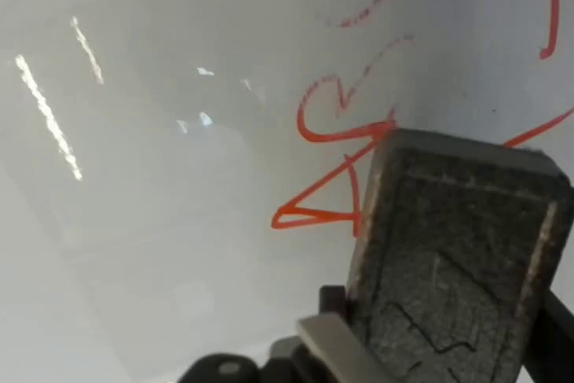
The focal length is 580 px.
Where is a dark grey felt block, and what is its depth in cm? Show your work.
Position in the image: (453, 267)
Opposite edges: (354, 253), (537, 312)
Apparent size = √((537 − 354)² + (312 − 253)²) = 192 px
True size ≈ 4.7 cm
Depth = focal length × true size ÷ apparent size = 580 × 4.7 ÷ 192 = 14.2 cm
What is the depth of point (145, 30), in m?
0.201
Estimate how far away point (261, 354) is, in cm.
27.6
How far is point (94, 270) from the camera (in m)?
0.241
